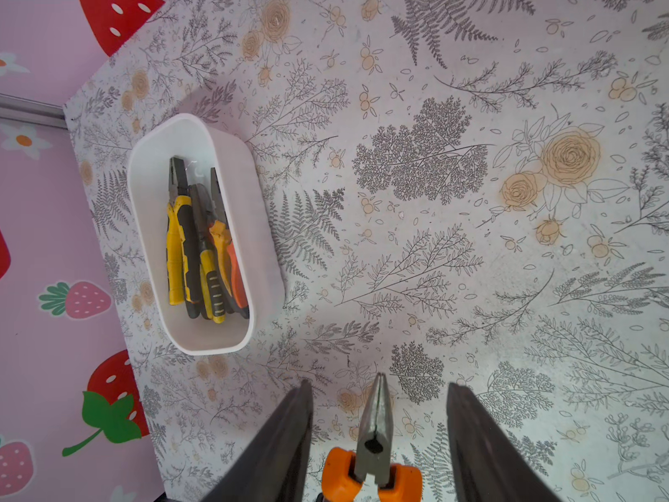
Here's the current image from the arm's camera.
<question>how do i move the hand so it points straight at the white storage box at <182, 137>, left/right and up/down
Measure in millimeters. A rough figure will do. Say it as you would aloud.</question>
<answer>Two hundred thirty-four millimetres left / forty-five millimetres up.</answer>
<question>The distance from the gripper fingertips to the pliers at <386, 473> is what in millimeters? A rough figure will do. Say it as you would aloud.</question>
<answer>Eighty-two millimetres.</answer>
